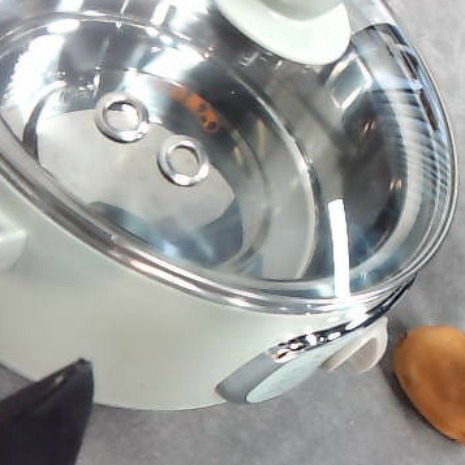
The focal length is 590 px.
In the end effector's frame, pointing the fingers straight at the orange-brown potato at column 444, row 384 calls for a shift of 9.3 centimeters right and 13.2 centimeters down.
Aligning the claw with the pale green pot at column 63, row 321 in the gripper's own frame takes 8.2 centimeters left and 2.4 centimeters down.
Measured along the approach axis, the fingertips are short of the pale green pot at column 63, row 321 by 8.3 centimeters.
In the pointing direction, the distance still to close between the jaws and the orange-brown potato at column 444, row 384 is 21.1 centimeters.
